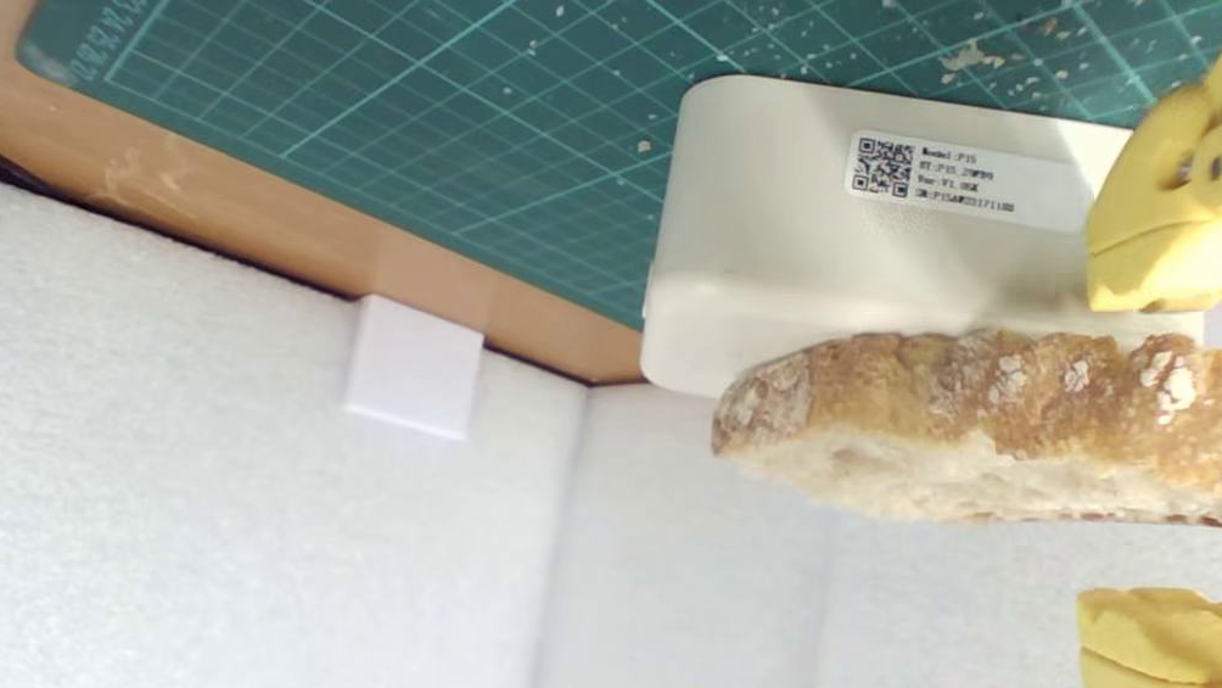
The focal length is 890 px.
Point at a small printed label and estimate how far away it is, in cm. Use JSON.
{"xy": [970, 180], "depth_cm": 24.0}
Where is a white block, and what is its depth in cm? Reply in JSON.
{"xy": [418, 351], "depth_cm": 55.4}
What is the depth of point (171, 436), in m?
0.47
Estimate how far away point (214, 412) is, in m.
0.49
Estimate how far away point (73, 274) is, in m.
0.44
